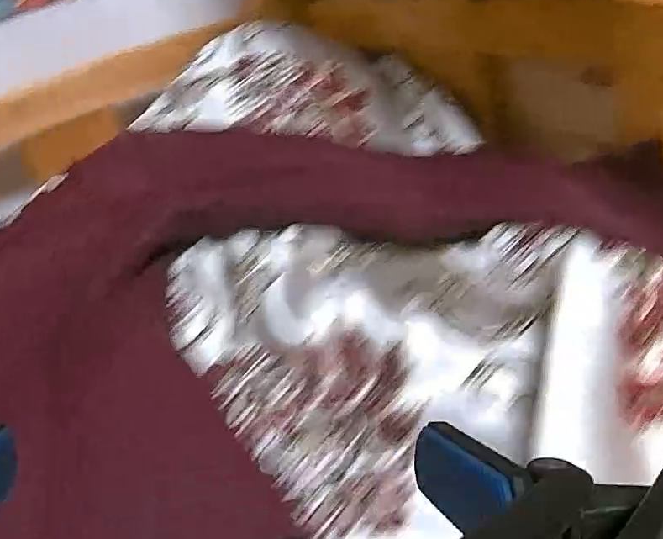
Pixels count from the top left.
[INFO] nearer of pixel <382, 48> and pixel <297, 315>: Pixel <297, 315>.
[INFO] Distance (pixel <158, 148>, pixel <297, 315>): 9.8 inches.
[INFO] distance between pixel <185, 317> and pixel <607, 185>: 13.2 inches.
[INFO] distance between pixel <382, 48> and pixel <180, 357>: 14.9 inches.
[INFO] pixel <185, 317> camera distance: 18.8 inches.
